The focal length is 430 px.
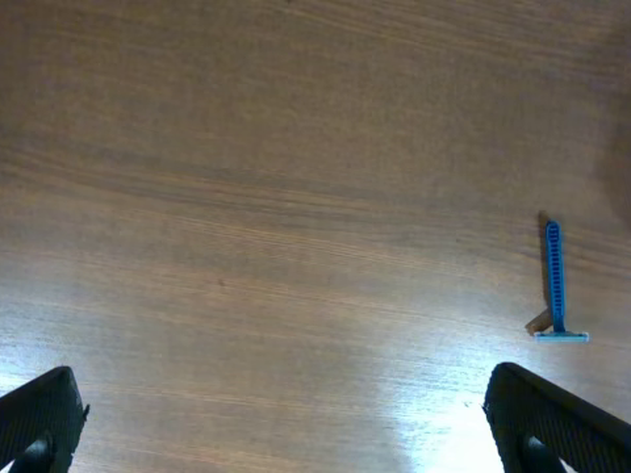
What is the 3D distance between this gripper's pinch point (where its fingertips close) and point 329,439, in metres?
0.36

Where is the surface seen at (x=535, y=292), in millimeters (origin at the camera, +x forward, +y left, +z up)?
(413, -207, -53)

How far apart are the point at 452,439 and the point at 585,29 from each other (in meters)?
0.39

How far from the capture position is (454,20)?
36.4 centimetres

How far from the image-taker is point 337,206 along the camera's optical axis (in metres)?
0.38

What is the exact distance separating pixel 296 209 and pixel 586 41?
290mm

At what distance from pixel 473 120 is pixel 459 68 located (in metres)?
0.04

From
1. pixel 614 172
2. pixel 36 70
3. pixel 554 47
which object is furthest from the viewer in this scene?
pixel 614 172

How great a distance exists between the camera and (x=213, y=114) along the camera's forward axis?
0.35 meters

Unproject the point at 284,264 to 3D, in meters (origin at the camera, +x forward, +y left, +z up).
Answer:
(0.379, 0.028, -0.025)

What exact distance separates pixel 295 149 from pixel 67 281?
0.23 meters

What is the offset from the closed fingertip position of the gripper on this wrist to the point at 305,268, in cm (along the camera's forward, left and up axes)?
(28.7, 0.3, 0.5)

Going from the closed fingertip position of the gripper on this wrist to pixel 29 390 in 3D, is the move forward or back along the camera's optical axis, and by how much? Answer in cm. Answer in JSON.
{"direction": "back", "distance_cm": 1.9}

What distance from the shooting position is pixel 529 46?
37.5cm

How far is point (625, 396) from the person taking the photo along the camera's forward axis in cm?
44.3

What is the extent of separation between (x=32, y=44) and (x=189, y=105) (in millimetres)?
133

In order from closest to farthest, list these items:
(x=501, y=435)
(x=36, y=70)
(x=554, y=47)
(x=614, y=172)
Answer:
(x=501, y=435) < (x=36, y=70) < (x=554, y=47) < (x=614, y=172)

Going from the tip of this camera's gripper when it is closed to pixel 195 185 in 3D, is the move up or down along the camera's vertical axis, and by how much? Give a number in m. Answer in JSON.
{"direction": "up", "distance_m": 0.077}

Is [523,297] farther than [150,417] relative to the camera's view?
Yes

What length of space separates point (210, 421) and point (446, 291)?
0.823 feet

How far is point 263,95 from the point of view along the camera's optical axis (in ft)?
1.16

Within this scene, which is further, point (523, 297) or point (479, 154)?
point (523, 297)

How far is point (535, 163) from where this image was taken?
1.287 feet

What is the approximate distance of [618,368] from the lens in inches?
17.21

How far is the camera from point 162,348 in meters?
0.38

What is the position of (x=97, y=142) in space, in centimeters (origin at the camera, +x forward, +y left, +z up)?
(34.3, 18.1, 7.8)

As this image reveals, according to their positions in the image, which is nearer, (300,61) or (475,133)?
(300,61)
